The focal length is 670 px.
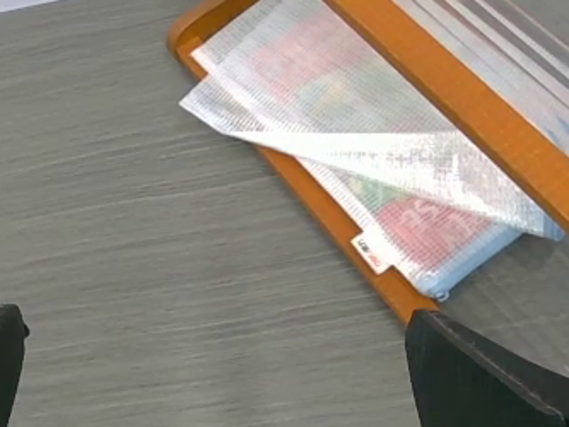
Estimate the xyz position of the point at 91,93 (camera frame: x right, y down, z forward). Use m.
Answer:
(-0.147, -0.092, 0.503)

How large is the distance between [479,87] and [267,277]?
19.2 cm

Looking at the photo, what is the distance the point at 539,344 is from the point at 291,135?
0.192m

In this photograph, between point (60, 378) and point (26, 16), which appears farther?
point (26, 16)

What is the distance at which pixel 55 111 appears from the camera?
1.639 feet

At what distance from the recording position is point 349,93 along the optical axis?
1.438 ft

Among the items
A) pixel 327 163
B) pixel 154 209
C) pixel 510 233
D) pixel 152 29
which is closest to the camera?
pixel 510 233

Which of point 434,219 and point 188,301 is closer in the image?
point 434,219

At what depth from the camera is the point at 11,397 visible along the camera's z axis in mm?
138

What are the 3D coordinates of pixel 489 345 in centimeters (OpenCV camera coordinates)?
(3.6, 2.4, 12.2)

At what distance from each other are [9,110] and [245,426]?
0.991 ft

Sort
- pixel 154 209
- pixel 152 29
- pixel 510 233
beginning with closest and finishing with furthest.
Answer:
pixel 510 233
pixel 154 209
pixel 152 29

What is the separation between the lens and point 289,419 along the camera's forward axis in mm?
393

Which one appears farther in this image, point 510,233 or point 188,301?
point 188,301

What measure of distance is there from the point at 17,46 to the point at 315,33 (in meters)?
0.245

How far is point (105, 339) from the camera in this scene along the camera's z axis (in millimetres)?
422

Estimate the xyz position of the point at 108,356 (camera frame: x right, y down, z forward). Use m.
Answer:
(-0.113, 0.092, 0.417)

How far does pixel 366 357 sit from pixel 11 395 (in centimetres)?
29.2

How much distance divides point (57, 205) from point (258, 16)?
19.5cm

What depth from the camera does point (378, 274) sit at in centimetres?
39.1

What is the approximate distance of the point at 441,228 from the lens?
395mm

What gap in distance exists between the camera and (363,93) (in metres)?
0.437

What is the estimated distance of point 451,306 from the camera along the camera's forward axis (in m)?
0.410
